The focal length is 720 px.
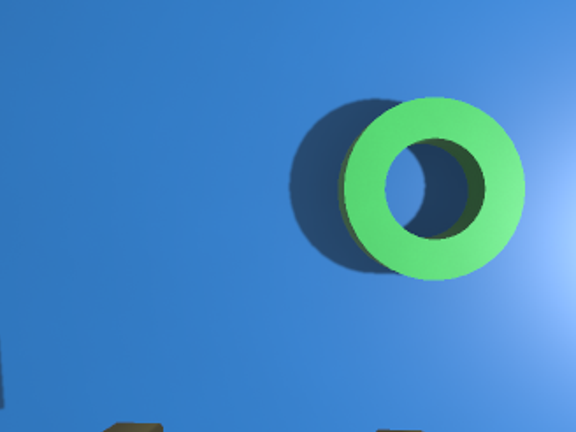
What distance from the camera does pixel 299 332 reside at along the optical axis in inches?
9.62

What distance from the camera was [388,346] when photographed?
24.5cm

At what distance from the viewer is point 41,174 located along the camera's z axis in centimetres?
24.1

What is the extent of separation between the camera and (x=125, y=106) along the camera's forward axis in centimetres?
24.2

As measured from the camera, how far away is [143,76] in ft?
0.794

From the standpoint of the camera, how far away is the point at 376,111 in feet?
0.804
